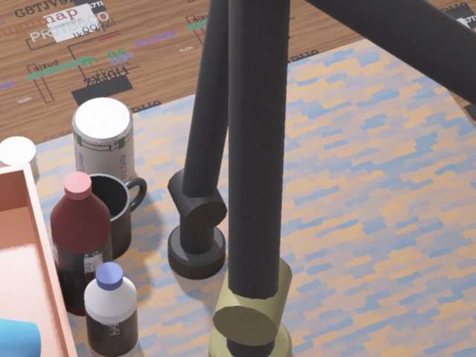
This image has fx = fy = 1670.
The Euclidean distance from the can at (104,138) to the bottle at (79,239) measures 0.2 metres.
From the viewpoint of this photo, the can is 2.0 metres away.
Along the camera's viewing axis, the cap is 2.1 metres out.
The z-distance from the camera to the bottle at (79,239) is 1.9 metres.
